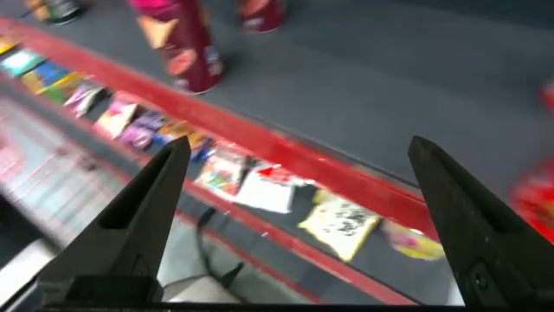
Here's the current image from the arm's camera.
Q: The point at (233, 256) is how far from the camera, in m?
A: 1.15 metres
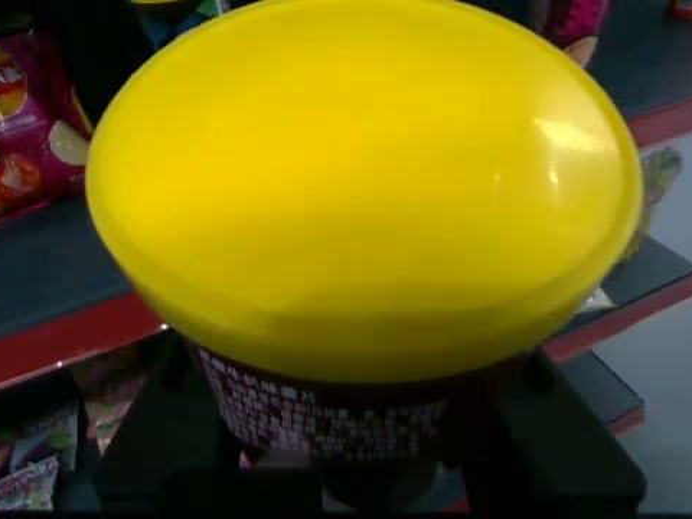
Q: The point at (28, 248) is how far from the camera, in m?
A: 0.44 metres
